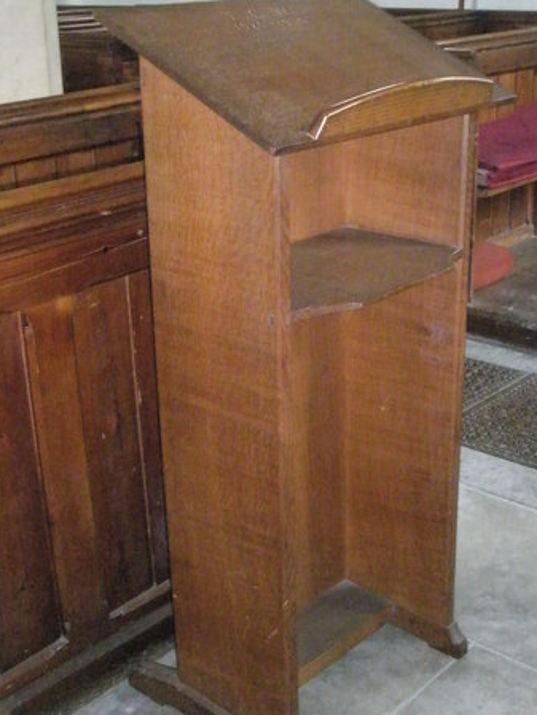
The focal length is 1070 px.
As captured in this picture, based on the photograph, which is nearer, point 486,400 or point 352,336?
point 352,336

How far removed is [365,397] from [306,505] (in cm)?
24

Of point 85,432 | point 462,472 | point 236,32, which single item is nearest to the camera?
point 236,32

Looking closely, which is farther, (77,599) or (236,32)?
(77,599)

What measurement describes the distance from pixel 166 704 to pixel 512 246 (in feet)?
10.0

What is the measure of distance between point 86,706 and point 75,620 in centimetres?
16

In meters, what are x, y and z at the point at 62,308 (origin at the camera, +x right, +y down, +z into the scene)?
(-0.35, -0.08, 1.83)

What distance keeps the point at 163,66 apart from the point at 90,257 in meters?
0.47

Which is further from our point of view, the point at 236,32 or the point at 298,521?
the point at 298,521

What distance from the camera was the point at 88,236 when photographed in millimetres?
1832

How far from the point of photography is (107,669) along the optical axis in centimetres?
207

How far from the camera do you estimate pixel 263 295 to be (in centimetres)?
153

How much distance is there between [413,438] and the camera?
204 cm

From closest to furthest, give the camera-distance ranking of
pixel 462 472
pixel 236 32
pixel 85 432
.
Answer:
pixel 236 32 → pixel 85 432 → pixel 462 472

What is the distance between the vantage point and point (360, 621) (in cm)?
210

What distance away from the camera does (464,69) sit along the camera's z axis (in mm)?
1723

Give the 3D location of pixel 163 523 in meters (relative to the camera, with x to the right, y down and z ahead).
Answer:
(-0.21, 0.33, 2.15)

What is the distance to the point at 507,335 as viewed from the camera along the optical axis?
3.73 m

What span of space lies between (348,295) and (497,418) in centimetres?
165

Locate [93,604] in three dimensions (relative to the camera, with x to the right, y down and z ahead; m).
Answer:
(-0.34, 0.47, 2.03)

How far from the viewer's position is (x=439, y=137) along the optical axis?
1828mm

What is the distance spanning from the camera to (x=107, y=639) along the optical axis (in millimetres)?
2087

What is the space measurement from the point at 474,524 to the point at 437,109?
126 centimetres
